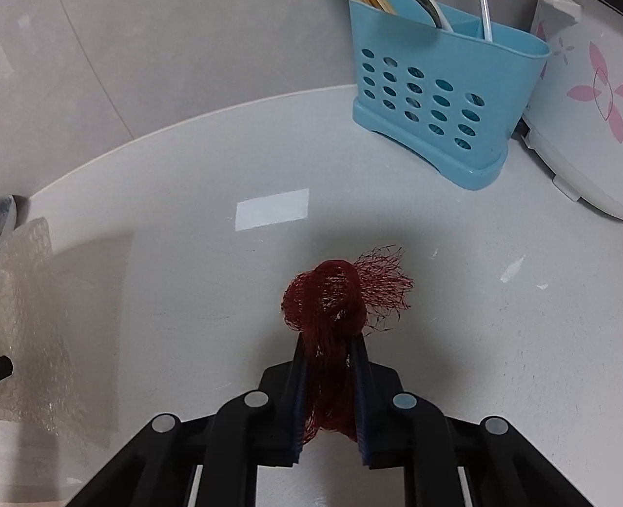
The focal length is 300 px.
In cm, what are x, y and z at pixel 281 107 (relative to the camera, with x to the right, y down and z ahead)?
(-3.7, -16.9, 31.7)

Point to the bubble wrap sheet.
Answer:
[33,317]

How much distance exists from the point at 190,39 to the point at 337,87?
0.183 meters

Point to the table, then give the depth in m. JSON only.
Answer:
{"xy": [520, 341], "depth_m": 0.163}

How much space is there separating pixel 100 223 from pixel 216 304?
0.191m

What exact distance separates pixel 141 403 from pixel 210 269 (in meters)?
0.118

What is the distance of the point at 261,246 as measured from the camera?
226mm

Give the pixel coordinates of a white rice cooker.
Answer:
[608,112]

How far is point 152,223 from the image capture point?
0.256 m

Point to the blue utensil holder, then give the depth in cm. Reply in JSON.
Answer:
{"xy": [442, 93], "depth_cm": 18.3}

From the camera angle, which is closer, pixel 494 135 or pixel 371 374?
pixel 371 374

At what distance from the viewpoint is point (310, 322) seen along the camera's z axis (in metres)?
0.102

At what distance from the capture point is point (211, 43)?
0.252 m

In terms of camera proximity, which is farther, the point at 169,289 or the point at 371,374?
the point at 169,289

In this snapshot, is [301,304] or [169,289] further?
[169,289]

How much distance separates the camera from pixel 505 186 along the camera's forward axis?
0.750 ft

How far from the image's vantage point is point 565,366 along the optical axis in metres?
0.146

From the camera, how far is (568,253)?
0.188 m

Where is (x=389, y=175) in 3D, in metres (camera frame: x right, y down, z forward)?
(0.066, -0.067, 0.246)

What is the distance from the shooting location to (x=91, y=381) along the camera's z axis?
0.186 meters

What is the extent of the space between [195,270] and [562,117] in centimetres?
33.3
